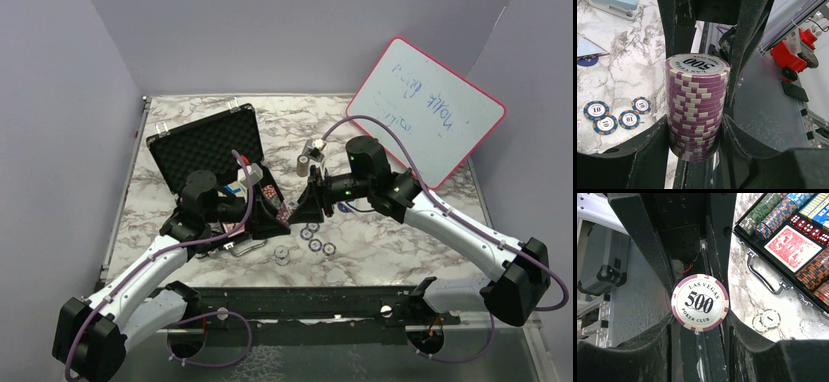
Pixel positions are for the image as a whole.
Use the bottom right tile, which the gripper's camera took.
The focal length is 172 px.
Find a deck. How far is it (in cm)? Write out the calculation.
Pixel: (793, 246)
Edges: (781, 261), (803, 235)
Span in the image = sqrt((803 - 781)**2 + (261 - 235)**2) = 34 px
Physical span ~ 6.6 cm
Distance = focal length * physical span / span in the image = 172 * 6.6 / 34 = 33.4 cm
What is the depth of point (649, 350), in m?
0.062
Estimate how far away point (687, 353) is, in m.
0.439
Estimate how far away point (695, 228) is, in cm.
16.6
